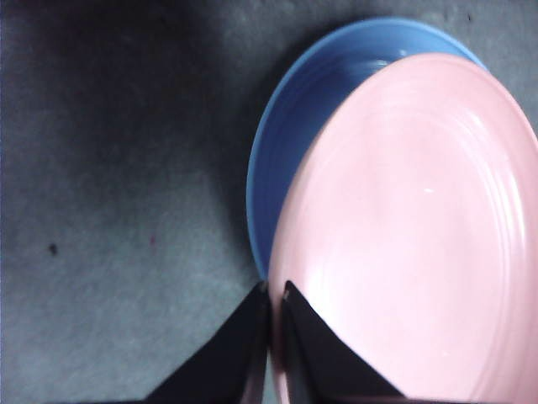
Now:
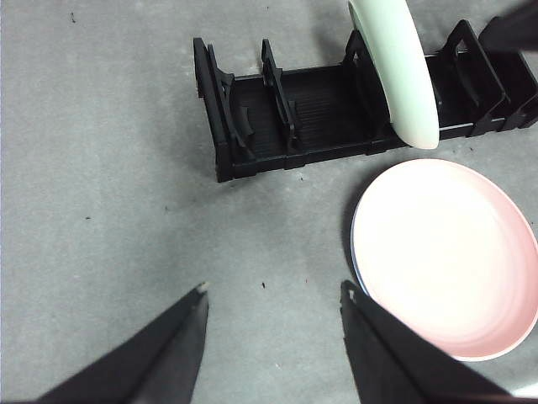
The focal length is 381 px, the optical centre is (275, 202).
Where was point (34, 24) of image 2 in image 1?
out of view
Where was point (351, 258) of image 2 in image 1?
[246, 200]
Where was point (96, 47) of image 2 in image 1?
out of view
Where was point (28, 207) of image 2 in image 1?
out of view
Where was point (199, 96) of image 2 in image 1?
out of view
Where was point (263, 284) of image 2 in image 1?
[53, 248]
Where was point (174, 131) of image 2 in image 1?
out of view
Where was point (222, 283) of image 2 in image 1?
out of view
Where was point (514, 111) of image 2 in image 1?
out of view
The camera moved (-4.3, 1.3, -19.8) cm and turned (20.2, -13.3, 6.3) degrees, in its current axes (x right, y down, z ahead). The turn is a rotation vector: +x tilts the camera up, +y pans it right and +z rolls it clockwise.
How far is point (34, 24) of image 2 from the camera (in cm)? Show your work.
In image 1: out of view, so can't triangulate
Estimated depth ≈ 44.3 cm
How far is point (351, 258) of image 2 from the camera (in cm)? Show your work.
In image 1: (246, 200)
Lens distortion: small
Without the rotation = (246, 200) rotated by (-20.2, 13.3, -6.3) degrees = (345, 339)
Shift in y = 339 - 258 = 81 px
Pixels from centre = 339 - 202 = 137 px
Depth = (focal length × move down - pixels from centre × move ahead) / shift = (381 × 1.3 - 137 × (-19.8)) / 81 = (495.3 - (-2712.6)) / 81 = 3207.9 / 81 = 39.6 cm
